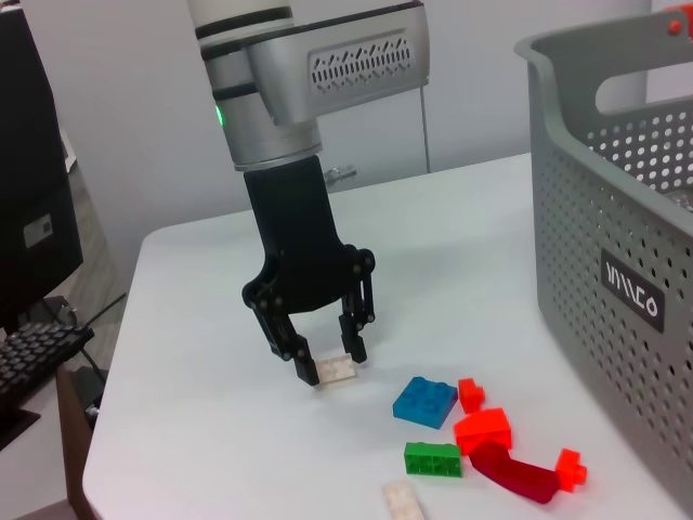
Q: depth of the white block at x=335, y=369
No need to be exact.
A: That's 46 centimeters.
Q: What's the depth to the spot at pixel x=533, y=28? No need to be exact.
A: It's about 74 centimeters away.
Q: What depth does the camera see the spot at pixel x=95, y=18 at? No need to be exact.
A: Maybe 68 centimeters.
Q: Quick one: the spot at pixel x=237, y=403 or the spot at pixel x=24, y=426, which is farther out from the camera?
A: My answer is the spot at pixel x=24, y=426.
Q: I'd like the distance from the camera to the spot at pixel x=403, y=236. No need to be exact.
A: I'd estimate 64 centimeters.
Q: What's the z-distance of the spot at pixel x=570, y=211 from the camera? No need to be exact.
A: 38 centimeters from the camera.
Q: In this picture, how far from the camera is the spot at pixel x=493, y=184? No need to be exact.
A: 71 centimeters or so.
Q: what's the real distance the white block at x=335, y=369 to the spot at pixel x=533, y=28
No need to be exact.
A: About 49 centimeters.
